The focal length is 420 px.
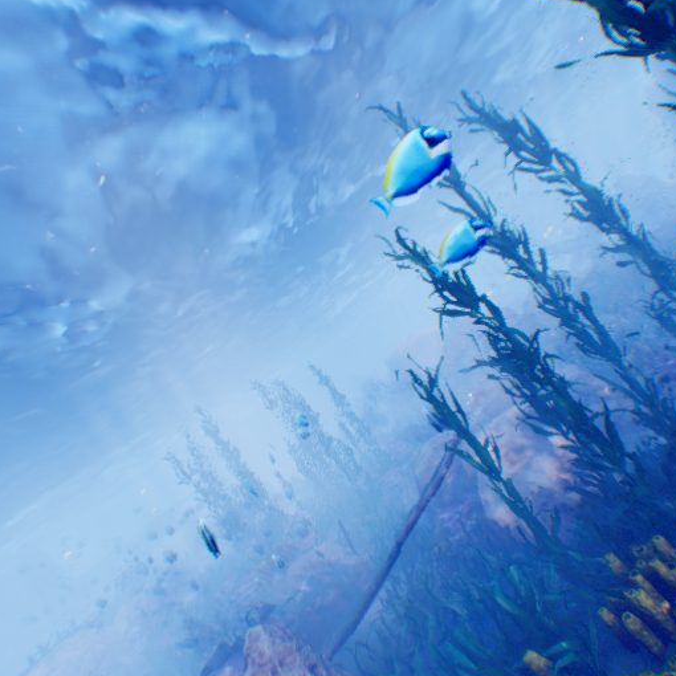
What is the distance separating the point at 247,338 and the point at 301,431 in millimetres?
24427

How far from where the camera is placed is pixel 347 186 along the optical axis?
2114cm

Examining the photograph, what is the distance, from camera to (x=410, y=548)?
12.0 metres

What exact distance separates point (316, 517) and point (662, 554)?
15815 millimetres

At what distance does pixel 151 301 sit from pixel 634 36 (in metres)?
17.8

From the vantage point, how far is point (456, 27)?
15570mm

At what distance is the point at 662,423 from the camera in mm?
7353

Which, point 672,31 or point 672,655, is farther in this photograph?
point 672,655

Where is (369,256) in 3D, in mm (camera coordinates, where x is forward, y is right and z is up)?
(36378, 2536, 7068)

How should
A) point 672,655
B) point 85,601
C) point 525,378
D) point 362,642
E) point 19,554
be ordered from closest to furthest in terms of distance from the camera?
point 672,655 < point 525,378 < point 362,642 < point 85,601 < point 19,554

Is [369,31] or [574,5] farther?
[574,5]

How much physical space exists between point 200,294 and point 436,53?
1437 centimetres

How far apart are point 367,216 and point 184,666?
80.4ft

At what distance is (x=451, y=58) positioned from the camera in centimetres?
1726

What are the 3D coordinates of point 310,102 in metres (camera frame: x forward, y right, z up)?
(13.60, -0.93, 7.72)

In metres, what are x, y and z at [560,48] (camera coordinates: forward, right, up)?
(24.42, 12.51, 16.50)

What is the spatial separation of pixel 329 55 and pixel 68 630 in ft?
99.0

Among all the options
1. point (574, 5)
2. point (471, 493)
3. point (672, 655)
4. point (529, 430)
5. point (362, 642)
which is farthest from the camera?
point (574, 5)

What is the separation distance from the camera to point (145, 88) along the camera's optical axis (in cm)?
920

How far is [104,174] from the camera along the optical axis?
34.2 feet

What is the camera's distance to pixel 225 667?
343 inches

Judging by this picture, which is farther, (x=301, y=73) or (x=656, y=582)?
(x=301, y=73)

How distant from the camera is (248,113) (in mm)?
12092
